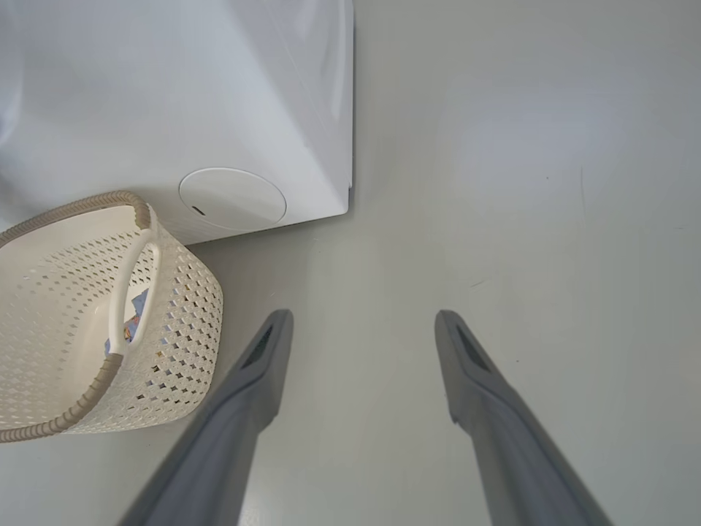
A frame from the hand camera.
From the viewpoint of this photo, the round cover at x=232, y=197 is 363mm away.
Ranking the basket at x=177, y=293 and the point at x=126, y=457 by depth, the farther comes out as the point at x=126, y=457.
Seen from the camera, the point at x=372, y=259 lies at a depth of 379mm.
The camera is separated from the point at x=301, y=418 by 334mm.
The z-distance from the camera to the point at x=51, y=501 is 390mm.
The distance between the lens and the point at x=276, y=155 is 308mm.
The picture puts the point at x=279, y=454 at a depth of 327mm.
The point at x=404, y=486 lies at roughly 283mm from the camera.
